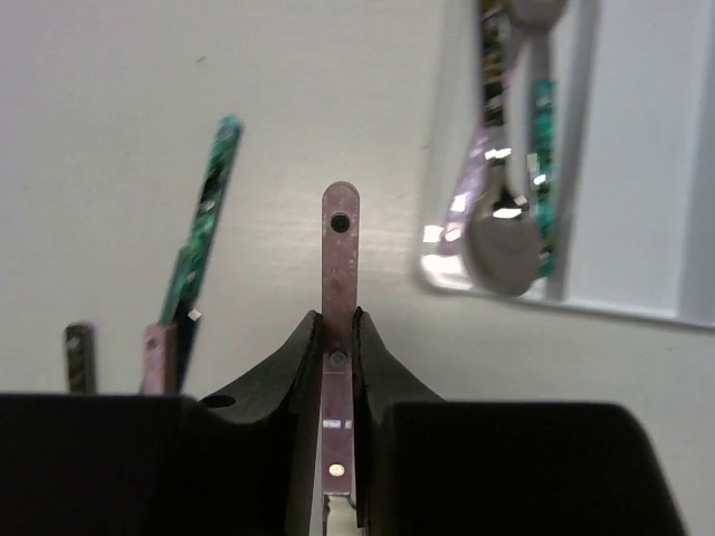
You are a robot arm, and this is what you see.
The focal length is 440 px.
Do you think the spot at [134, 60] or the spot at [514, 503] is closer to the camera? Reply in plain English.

The spot at [514, 503] is in front.

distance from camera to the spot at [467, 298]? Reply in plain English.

10.5 in.

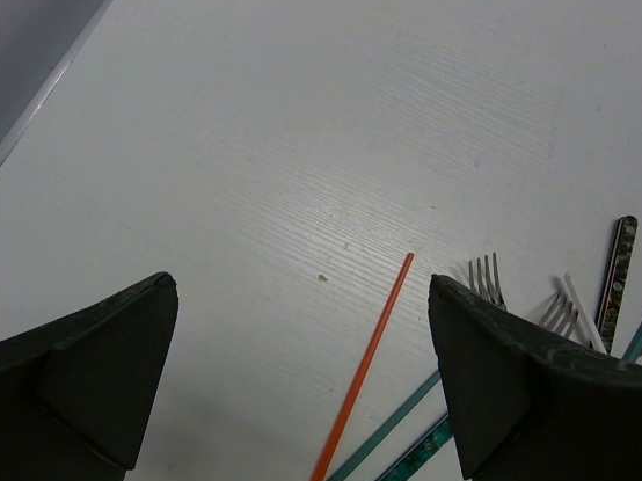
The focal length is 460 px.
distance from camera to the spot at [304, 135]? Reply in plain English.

13.9 in.

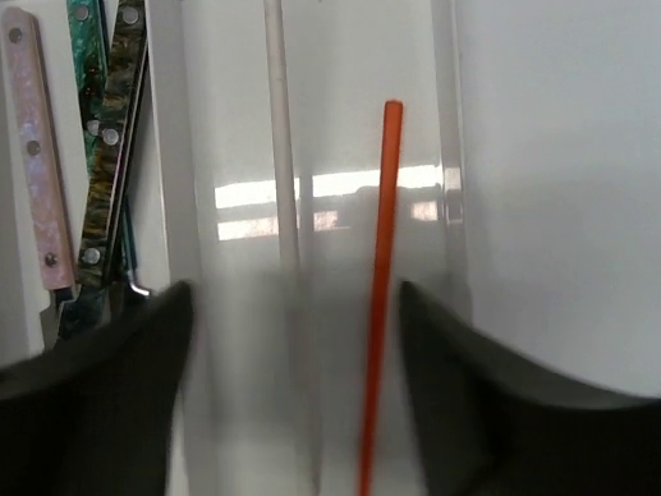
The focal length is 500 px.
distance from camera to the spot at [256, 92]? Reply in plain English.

7.7 in.

